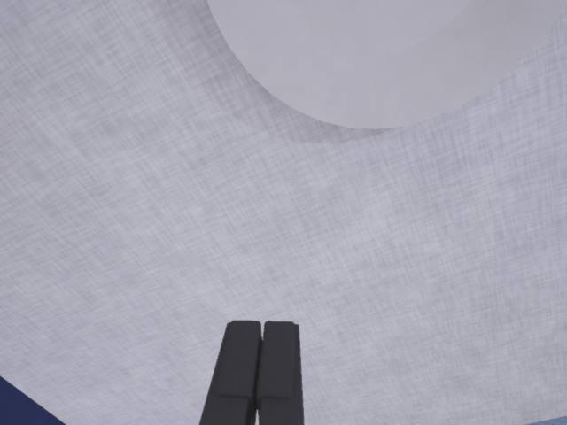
Question: So which is further, the point at (497, 362) or the point at (128, 11)?
Answer: My answer is the point at (497, 362).

Question: I need to know: is the point at (321, 50) nearer the camera than the point at (134, 254) is?
Answer: yes

Question: Please report the distance between the lens and the point at (141, 221).
Answer: The point at (141, 221) sits about 0.37 metres away.

Question: Quick one: depth of the point at (209, 179)?
Answer: Depth: 0.34 metres.

Question: Where along the depth axis is the point at (11, 413), counting from the camera?
Answer: It's roughly 0.80 metres from the lens.

Question: Q: distance between the point at (497, 362) and the point at (321, 50)?
Answer: Straight line: 0.42 metres.

